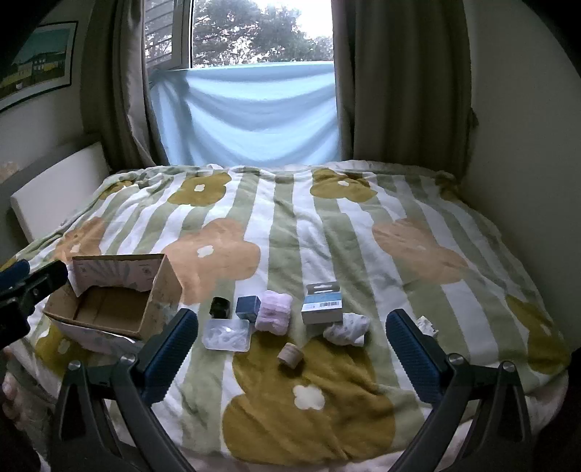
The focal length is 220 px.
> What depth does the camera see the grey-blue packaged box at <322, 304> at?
14.7 inches
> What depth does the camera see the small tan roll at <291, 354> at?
12.2 inches
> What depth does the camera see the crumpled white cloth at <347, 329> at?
13.4 inches
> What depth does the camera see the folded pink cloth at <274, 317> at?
14.1 inches
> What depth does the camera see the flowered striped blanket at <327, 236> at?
21.0 inches
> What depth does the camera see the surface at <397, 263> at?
17.6 inches
